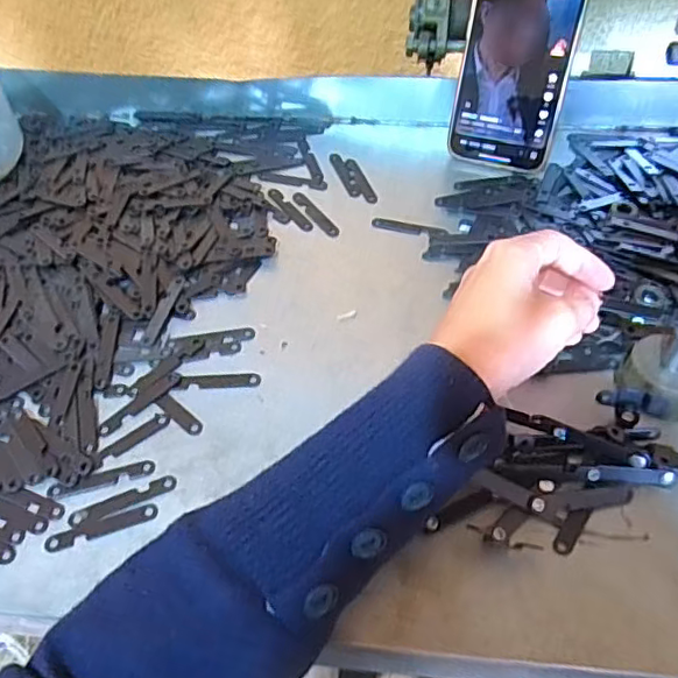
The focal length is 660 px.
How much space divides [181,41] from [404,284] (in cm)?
104.5

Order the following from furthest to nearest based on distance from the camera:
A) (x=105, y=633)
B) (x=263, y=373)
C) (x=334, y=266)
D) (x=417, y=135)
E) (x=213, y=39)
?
(x=213, y=39)
(x=417, y=135)
(x=334, y=266)
(x=263, y=373)
(x=105, y=633)

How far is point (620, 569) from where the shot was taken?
0.969 ft

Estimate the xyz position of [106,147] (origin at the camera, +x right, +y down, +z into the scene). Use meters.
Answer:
(-0.180, -0.148, 0.509)

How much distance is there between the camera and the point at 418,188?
478 mm

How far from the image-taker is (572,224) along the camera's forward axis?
437 millimetres

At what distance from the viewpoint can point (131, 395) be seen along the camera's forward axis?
0.364m

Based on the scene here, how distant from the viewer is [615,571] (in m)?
0.295

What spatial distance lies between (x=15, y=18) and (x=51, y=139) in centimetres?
93.1

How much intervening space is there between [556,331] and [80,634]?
222 millimetres

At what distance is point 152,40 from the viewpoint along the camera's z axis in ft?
4.117

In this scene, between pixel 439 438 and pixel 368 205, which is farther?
pixel 368 205

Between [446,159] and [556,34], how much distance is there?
4.31 inches

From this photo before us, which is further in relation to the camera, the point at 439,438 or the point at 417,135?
the point at 417,135

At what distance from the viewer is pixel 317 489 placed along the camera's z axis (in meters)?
0.257

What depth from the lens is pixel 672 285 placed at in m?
0.399

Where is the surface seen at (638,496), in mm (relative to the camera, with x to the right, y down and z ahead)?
(145, 76, 318)

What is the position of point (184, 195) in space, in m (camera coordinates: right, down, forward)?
(-0.108, -0.101, 0.462)

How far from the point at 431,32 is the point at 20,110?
38.3 centimetres

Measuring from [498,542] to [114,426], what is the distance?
204mm

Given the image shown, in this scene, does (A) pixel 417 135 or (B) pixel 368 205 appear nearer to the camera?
(B) pixel 368 205

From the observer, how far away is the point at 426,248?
1.425 ft

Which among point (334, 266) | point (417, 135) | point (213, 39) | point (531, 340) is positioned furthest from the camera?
point (213, 39)
